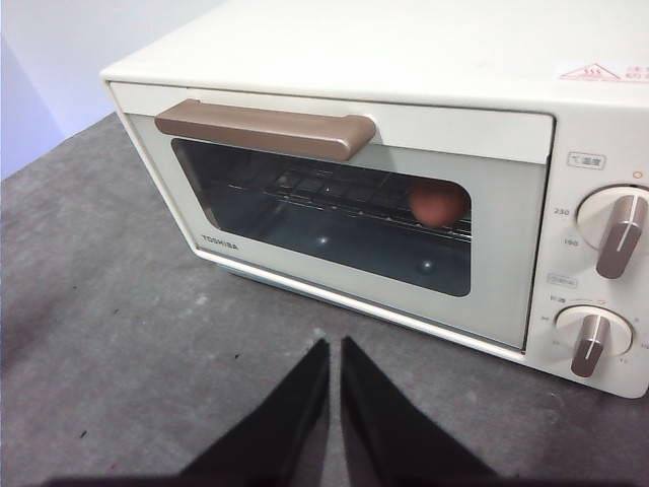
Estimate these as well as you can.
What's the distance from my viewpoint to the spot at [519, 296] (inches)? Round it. 10
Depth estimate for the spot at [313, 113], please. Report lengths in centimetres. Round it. 24
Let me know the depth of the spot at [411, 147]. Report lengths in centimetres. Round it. 22
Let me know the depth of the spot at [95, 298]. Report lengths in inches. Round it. 18
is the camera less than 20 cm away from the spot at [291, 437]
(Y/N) Y
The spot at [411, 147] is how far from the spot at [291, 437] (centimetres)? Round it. 17
